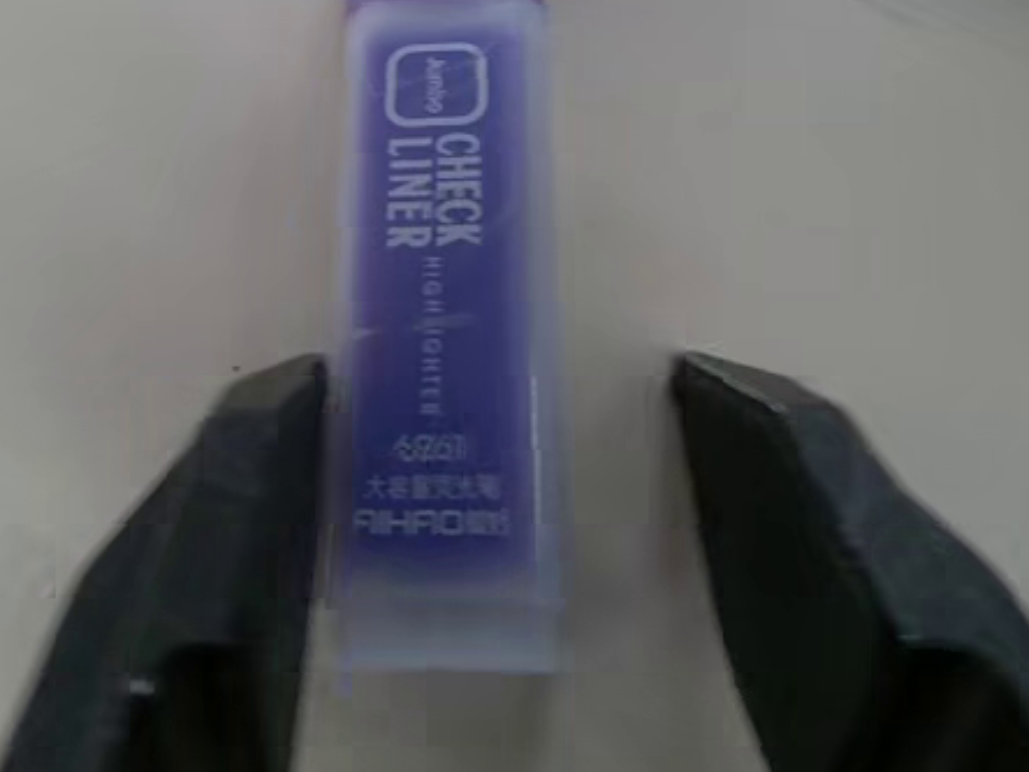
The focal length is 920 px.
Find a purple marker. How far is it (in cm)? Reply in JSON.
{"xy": [443, 494], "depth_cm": 9.0}
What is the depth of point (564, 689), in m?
0.091
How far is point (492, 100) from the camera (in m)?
0.102
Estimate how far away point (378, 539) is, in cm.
8.9
